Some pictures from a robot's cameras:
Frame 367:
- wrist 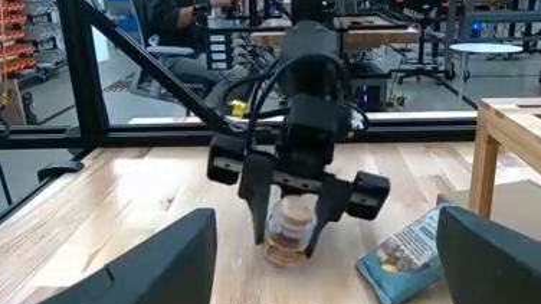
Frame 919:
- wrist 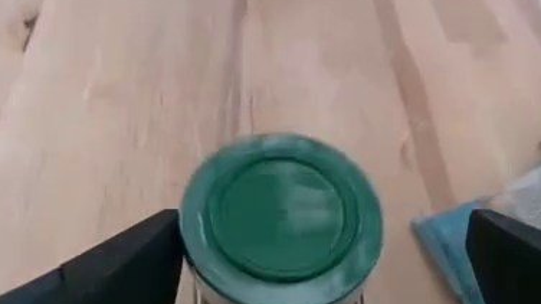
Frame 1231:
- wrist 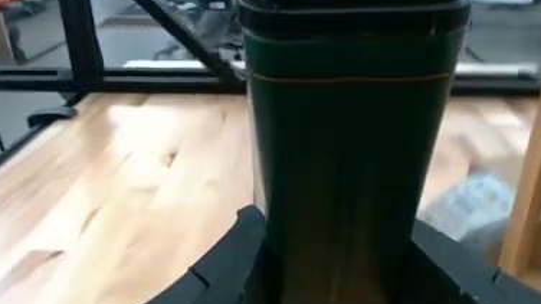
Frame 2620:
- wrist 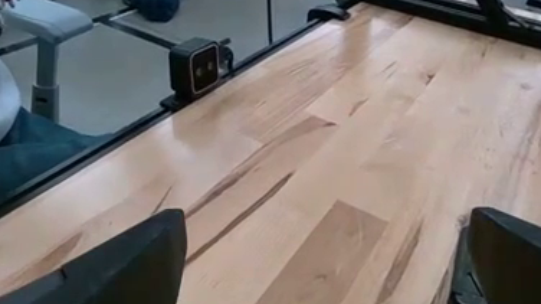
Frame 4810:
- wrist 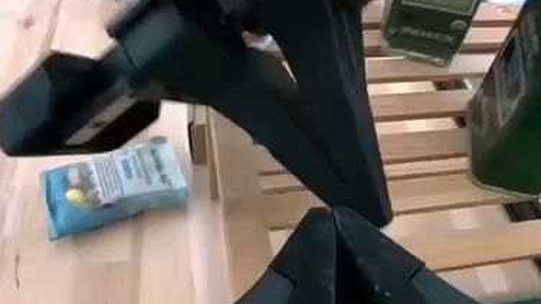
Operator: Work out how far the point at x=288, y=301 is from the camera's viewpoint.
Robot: about 6.4 cm
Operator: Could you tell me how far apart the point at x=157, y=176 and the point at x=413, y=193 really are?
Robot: about 23.8 cm
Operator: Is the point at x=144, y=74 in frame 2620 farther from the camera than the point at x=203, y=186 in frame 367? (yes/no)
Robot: yes
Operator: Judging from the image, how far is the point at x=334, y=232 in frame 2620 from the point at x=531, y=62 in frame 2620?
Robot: about 48.2 cm
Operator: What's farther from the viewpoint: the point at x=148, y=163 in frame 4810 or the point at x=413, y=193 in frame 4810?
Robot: the point at x=148, y=163 in frame 4810
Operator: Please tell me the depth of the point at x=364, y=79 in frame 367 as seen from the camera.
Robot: about 291.4 cm
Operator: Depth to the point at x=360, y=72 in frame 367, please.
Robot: about 298.3 cm
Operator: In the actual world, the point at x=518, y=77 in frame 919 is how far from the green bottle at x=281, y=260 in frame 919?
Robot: about 27.6 cm
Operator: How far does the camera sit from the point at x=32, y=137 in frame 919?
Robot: about 26.1 cm
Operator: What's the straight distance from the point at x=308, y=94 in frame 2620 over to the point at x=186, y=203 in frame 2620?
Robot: about 22.3 cm
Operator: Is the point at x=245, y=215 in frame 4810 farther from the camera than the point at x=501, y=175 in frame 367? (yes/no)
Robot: no
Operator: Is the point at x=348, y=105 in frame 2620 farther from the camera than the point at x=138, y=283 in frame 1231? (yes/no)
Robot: yes
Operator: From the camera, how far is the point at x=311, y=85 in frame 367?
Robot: about 44.6 cm
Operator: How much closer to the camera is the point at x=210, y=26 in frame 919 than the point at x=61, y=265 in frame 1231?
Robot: 5.9 cm
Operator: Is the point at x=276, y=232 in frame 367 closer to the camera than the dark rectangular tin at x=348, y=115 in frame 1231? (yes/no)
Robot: no
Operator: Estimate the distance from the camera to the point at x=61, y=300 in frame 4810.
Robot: about 33.1 cm
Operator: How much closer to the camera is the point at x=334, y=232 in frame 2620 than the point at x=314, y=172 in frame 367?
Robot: 7.3 cm
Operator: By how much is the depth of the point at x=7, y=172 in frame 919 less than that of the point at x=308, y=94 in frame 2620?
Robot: 28.9 cm
